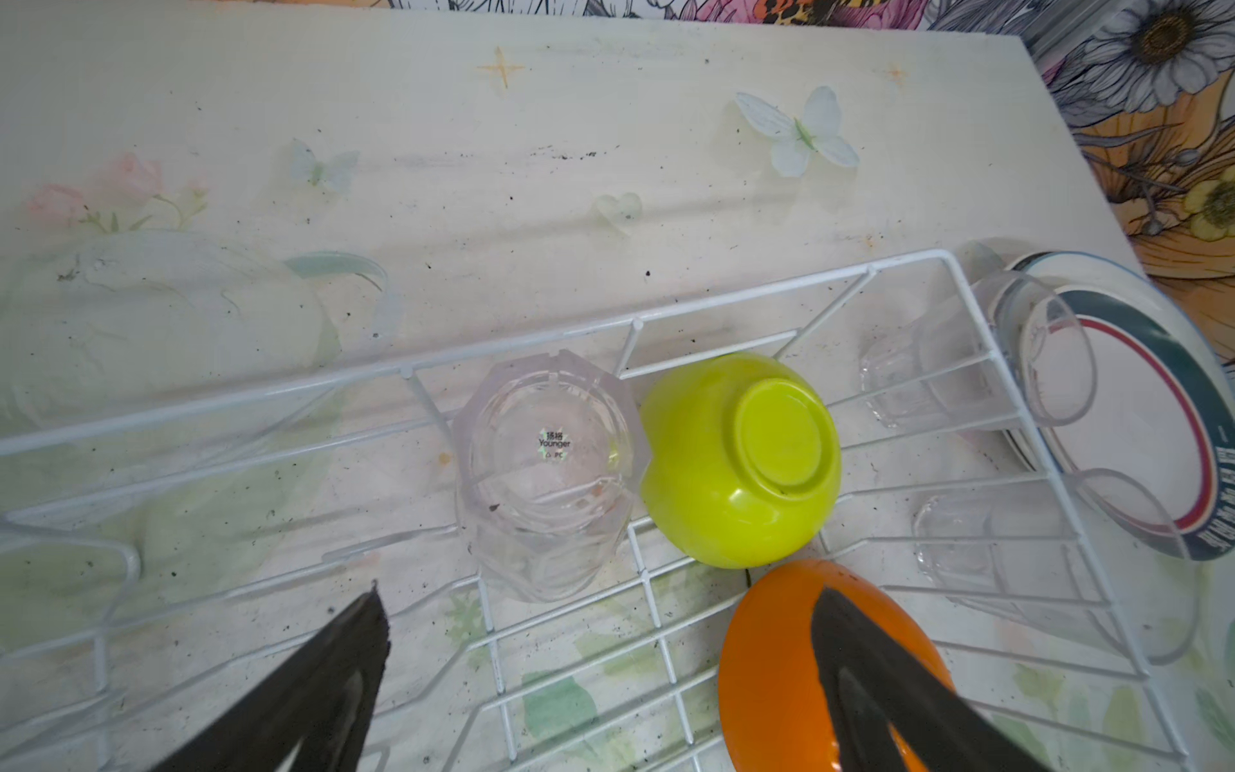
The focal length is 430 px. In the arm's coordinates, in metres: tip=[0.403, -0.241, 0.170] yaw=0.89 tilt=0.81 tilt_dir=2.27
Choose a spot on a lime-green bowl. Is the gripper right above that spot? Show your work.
Lime-green bowl: at (743, 473)
Going straight down, the gripper lands at: (541, 567)
Error right in the image ≈ 0.081 m
Error up in the image ≈ 0.040 m
Image right, in the arm's axes = (cos(yaw), sin(yaw)) = (cos(0.89), sin(0.89)) = (0.629, 0.777)
Image up, in the arm's axes = (-sin(yaw), cos(yaw)) = (-0.777, 0.629)
Move = error right * image right + error up * image up = 0.081 * (0.629, 0.777) + 0.040 * (-0.777, 0.629) = (0.020, 0.088) m
Target = tip + move = (0.403, -0.241) + (0.020, 0.088) = (0.423, -0.153) m
Distance to move = sqrt(0.020^2 + 0.088^2) = 0.090 m
Lined up (within 0.02 m)? 0.090 >= 0.02, so no
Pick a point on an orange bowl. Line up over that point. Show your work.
Orange bowl: at (774, 703)
Going straight down, the gripper lands at: (541, 567)
Error right in the image ≈ 0.099 m
Error up in the image ≈ -0.051 m
Image right, in the arm's axes = (cos(yaw), sin(yaw)) = (cos(0.89), sin(0.89)) = (0.629, 0.777)
Image up, in the arm's axes = (-sin(yaw), cos(yaw)) = (-0.777, 0.629)
Move = error right * image right + error up * image up = 0.099 * (0.629, 0.777) + (-0.051) * (-0.777, 0.629) = (0.102, 0.045) m
Target = tip + move = (0.403, -0.241) + (0.102, 0.045) = (0.505, -0.196) m
Distance to move = sqrt(0.102^2 + 0.045^2) = 0.111 m
Lined up before moving (within 0.02 m)? 0.111 >= 0.02, so no
